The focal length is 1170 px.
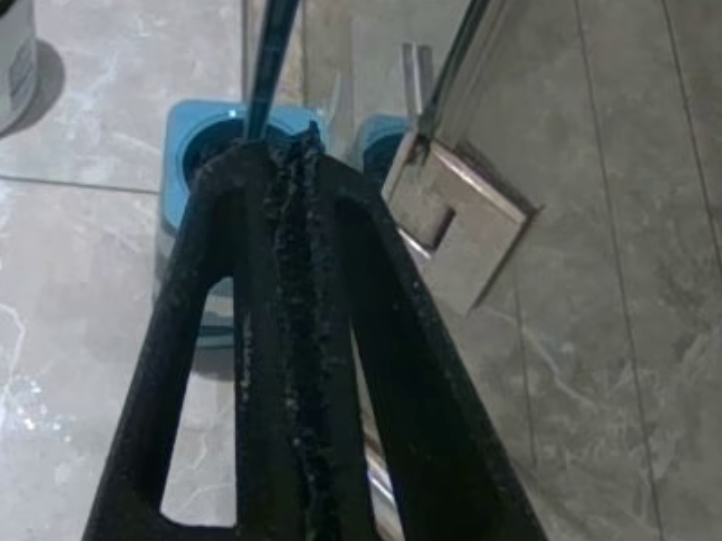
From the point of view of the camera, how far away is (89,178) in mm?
895

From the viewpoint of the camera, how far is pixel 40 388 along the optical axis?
800 mm

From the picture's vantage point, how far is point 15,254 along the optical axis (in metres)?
0.842

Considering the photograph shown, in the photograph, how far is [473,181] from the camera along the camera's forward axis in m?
0.544

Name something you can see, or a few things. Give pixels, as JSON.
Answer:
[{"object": "grey-blue holder", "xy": [210, 140]}, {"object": "glass shower door", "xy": [460, 201]}]

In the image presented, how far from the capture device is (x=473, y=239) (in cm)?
56.4

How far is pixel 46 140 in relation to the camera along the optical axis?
897mm

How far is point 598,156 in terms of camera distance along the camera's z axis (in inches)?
19.27

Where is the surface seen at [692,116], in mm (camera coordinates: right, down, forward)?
(117, -56, 446)

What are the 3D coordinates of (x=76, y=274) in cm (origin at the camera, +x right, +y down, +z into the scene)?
(-21.3, 0.3, 85.2)

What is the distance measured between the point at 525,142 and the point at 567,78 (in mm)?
44

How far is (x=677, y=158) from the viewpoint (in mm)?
466

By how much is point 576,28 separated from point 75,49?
0.592 metres
